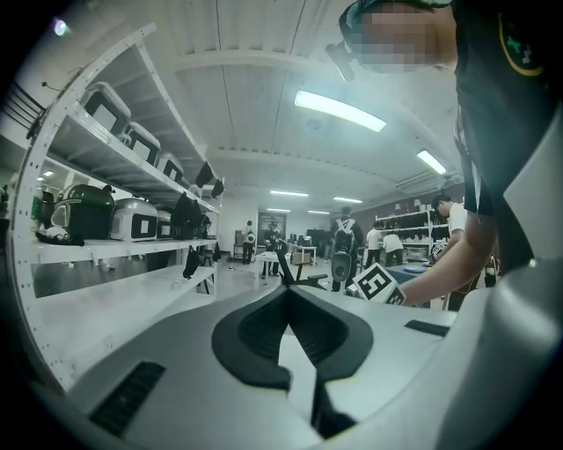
At what distance from the camera does pixel (223, 285) appear? Tell me briefly. -> Around 2.65 meters.
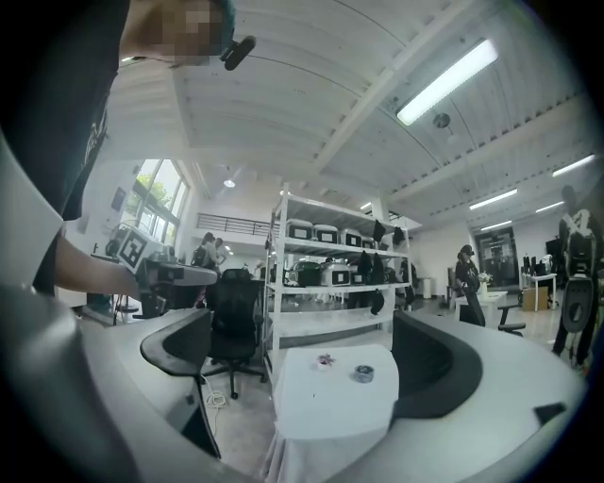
At what distance from the camera does pixel (376, 162) appear? Tell me briefly. -> Around 1.98 meters.
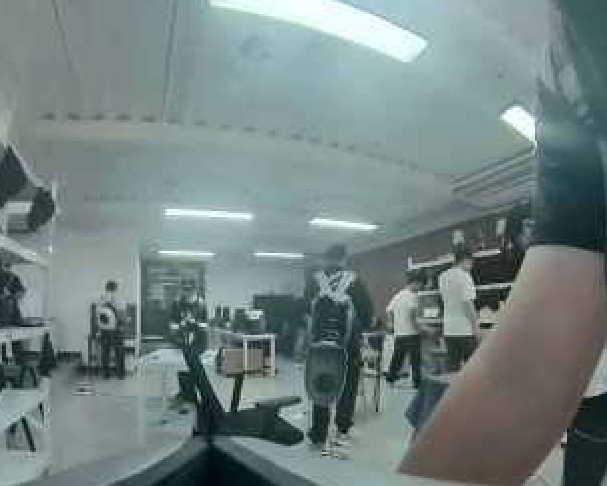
At what distance from the camera does pixel (293, 347) appear? Tell me briefly. -> Around 5.22 meters.
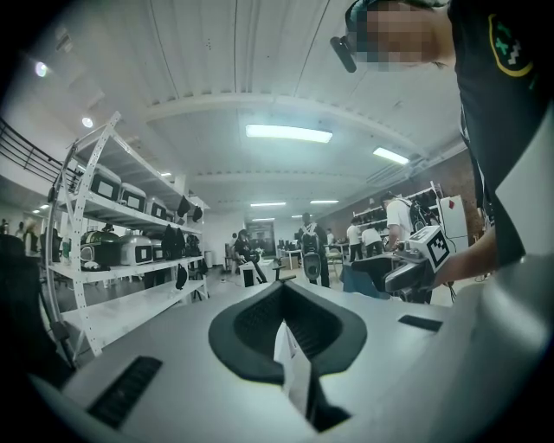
At what distance from the camera does pixel (262, 222) appear? Tell me briefly. -> Around 5.16 meters.
